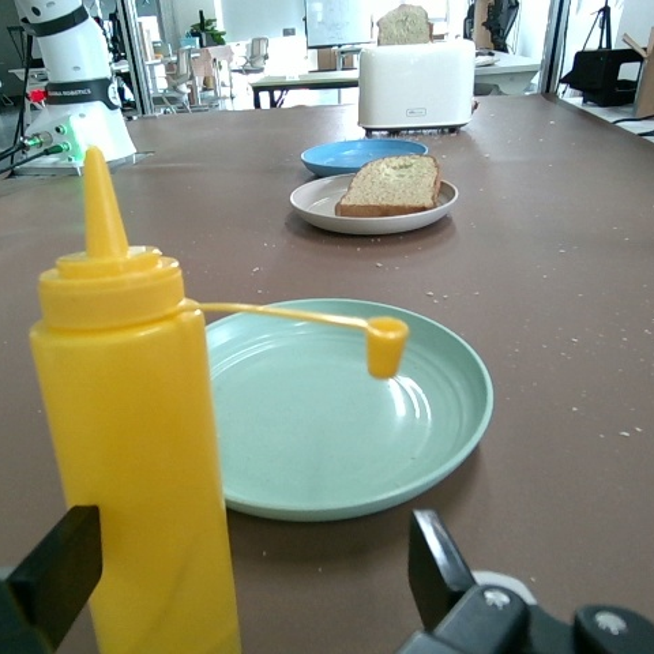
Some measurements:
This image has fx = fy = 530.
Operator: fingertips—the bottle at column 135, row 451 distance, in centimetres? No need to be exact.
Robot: From the fingertips, the distance to the bottle at column 135, row 451 comes to 6 centimetres.
